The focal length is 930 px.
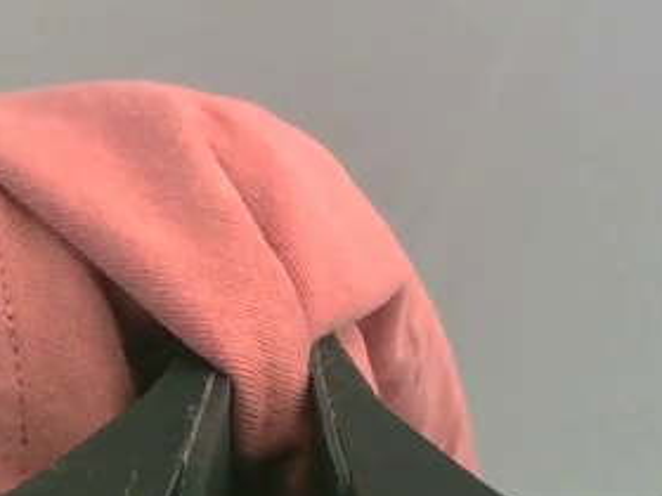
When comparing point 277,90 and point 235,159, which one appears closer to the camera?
point 235,159

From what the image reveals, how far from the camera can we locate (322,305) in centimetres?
12.8

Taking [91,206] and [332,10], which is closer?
[91,206]

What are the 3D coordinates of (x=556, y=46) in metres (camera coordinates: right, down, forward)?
(0.121, -0.109, 0.503)

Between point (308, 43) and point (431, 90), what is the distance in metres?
0.073

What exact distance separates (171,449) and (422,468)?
0.024m

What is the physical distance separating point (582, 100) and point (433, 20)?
9.5 centimetres

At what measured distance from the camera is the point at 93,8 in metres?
0.504

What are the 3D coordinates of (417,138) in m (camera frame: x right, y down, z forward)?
(0.049, -0.063, 0.534)

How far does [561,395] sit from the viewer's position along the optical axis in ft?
2.055

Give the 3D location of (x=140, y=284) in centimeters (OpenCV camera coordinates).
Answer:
(-2.3, 0.4, 11.3)

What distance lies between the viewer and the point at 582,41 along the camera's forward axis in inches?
19.75

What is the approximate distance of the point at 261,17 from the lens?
0.503 meters

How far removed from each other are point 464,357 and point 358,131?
0.580 feet

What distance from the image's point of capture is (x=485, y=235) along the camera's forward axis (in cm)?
56.4

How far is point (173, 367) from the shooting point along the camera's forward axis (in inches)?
4.68

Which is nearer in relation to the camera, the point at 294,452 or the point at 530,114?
the point at 294,452

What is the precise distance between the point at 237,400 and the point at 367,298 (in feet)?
0.102

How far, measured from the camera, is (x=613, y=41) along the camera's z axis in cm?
50.1

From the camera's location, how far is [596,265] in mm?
570

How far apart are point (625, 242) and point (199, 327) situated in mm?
486
